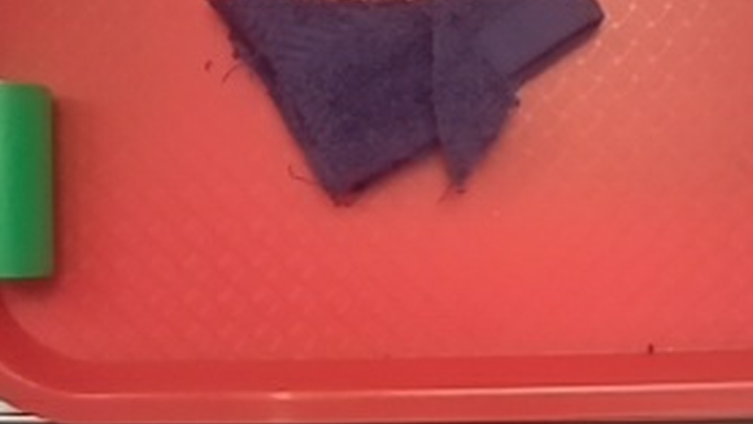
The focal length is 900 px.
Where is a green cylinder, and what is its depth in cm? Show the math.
Position in the image: (4, 180)
Edges: (4, 82), (4, 278)
Apparent size = 278 - 82 = 196 px
True size ≈ 5.9 cm
Depth = focal length · true size / apparent size = 900 · 5.9 / 196 = 27.1 cm
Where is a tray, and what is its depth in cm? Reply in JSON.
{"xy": [545, 338], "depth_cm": 28.7}
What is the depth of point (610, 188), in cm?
28.9
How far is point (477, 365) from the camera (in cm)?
28.4
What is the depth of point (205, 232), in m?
0.287
